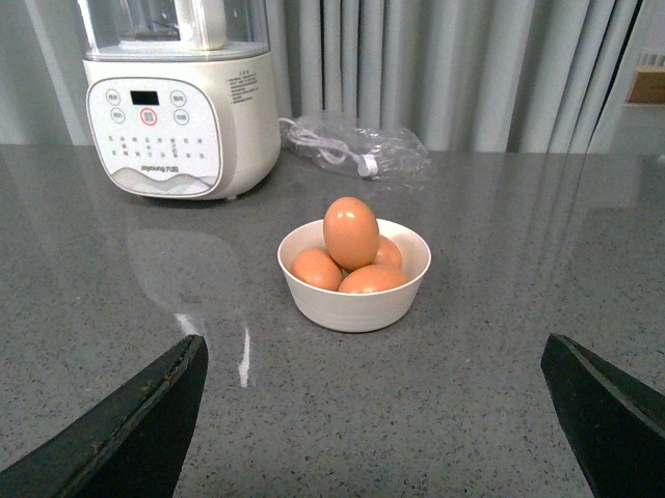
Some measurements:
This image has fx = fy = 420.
For this image, is point (22, 101) less than 2 metres away from the camera?
Options: Yes | No
-> Yes
Is point (419, 361) more remote from the camera than point (410, 79)?
Options: No | Yes
-> No
From the camera's point of view, how much farther is point (464, 87) than point (154, 405)?
Options: 1.843 metres | 0.606 metres | 1.056 metres
-> 0.606 metres
Does the gap between the lens and point (344, 451) exceed 0.43 metres?
Options: Yes | No
-> No
Q: distance between point (154, 405) and point (419, 361)?
Options: 0.151 metres | 0.234 metres
-> 0.234 metres
Could you estimate how far point (243, 313) is from the camera?
Options: 0.581 metres | 1.017 metres | 0.189 metres | 0.332 metres
-> 0.332 metres
